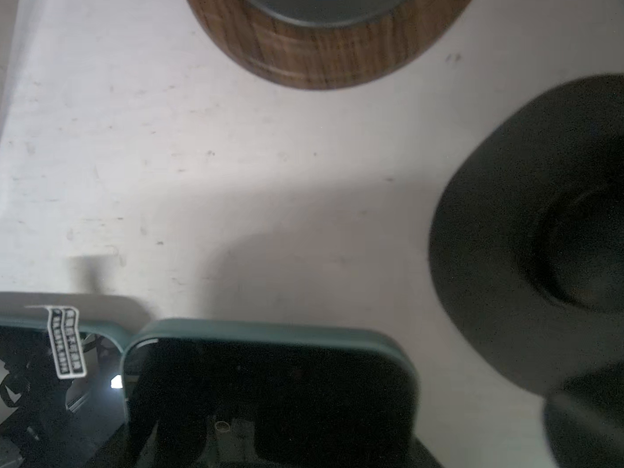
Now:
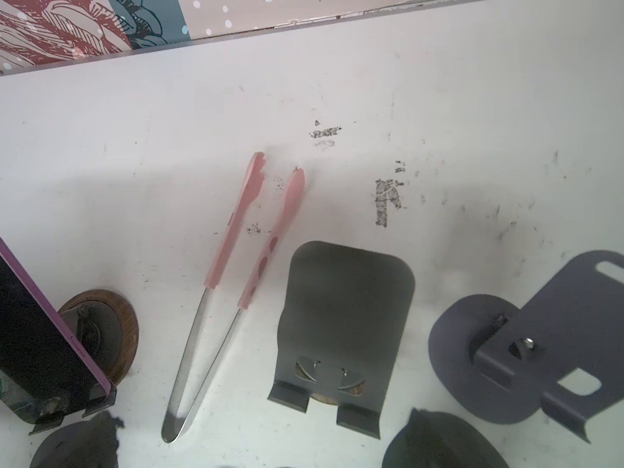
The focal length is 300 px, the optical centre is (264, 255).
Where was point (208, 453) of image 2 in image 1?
[38, 233]
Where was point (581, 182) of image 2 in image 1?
out of view
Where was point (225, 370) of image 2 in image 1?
[46, 43]
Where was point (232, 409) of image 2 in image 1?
[76, 135]
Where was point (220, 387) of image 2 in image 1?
[40, 86]
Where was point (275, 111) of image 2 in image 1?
out of view
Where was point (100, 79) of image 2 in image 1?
out of view
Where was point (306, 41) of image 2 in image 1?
out of view
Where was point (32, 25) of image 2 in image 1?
out of view
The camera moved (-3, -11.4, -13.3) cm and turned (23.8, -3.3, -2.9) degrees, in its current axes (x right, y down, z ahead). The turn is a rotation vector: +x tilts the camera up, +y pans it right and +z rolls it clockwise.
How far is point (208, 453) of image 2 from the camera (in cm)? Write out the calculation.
Match in image 1: (38, 233)
Lens distortion: small, but non-square pixels can throw off triangulation
Depth by eye ≈ 23.7 cm
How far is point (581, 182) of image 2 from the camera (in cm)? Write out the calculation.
Match in image 1: out of view, so can't triangulate
Depth by eye ≈ 25.2 cm
